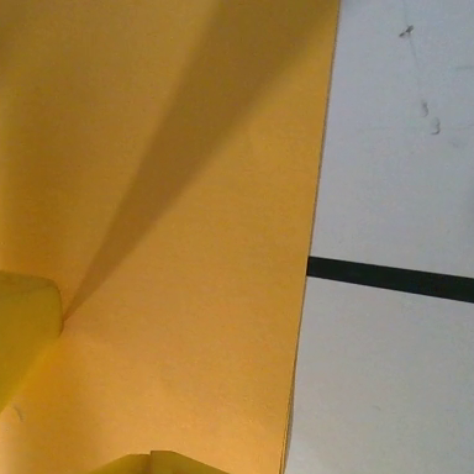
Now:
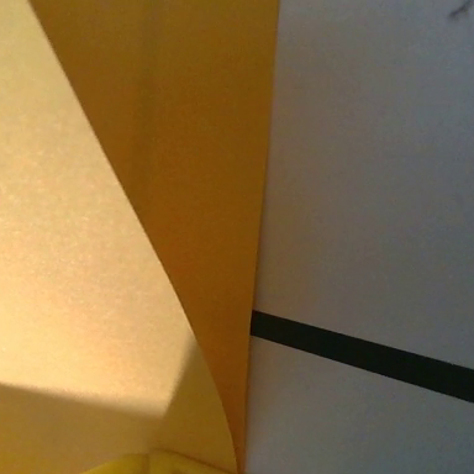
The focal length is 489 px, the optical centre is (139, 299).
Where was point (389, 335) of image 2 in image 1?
[369, 255]
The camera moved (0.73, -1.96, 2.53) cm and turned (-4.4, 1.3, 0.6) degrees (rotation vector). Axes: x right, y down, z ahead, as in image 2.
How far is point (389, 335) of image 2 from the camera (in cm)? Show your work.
Same point in image 1: (369, 255)
Lens distortion: small
Without the rotation = (369, 255) rotated by (4.4, -1.3, -0.6) degrees = (357, 215)
Parallax in y = 215 - 335 = -120 px
Pixels from centre = 215 - 299 = -84 px
Depth = (focal length · move down - pixels from centre · move ahead) / parallax = (489 · (-1.96) - (-84) · 2.53) / (-120) = (-958.44 - (-212.52)) / (-120) = -745.92 / (-120) = 6.2 cm
